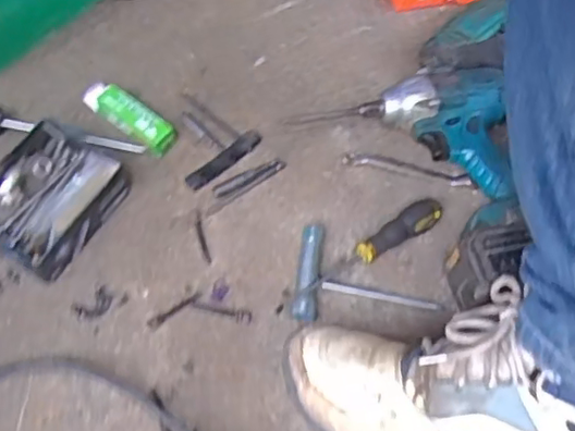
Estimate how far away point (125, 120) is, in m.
0.666
